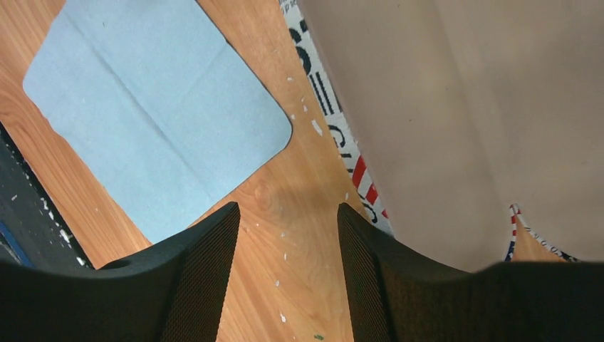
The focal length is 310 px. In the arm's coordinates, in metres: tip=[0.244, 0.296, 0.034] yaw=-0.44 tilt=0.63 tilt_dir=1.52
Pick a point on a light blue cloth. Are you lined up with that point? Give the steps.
Light blue cloth: pixel (145, 90)
Going straight down, the gripper lands at: (297, 196)
Offset right in the picture ≈ -0.090 m
Offset up in the picture ≈ 0.055 m
Picture right, in the arm's axes = (cos(yaw), sin(yaw)) = (cos(-0.44), sin(-0.44)) = (0.905, -0.426)
Picture up, in the arm's axes = (-sin(yaw), cos(yaw)) = (0.426, 0.905)
Move = offset right × picture right + offset up × picture up = -0.090 × (0.905, -0.426) + 0.055 × (0.426, 0.905) = (-0.058, 0.088) m
Target = tip + move = (0.244, 0.296) + (-0.058, 0.088) = (0.186, 0.384) m
Distance to move = √((-0.058)² + 0.088²) = 0.105 m
Lined up (within 0.02 m)? 0.105 ≥ 0.02, so no
